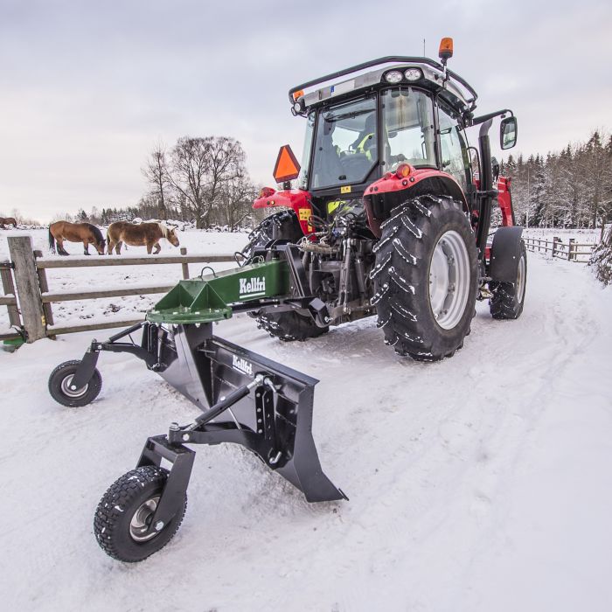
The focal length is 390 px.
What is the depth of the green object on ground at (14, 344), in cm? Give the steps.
Edge pixels: (1, 347), (24, 343)
Actual size ≈ 24.1 cm
Size in the image = √((24 − 1)² + (347 − 343)²) = 23 px
Depth = focal length × actual size / size in the image = 390 × 24.1 / 23 = 408.7 cm
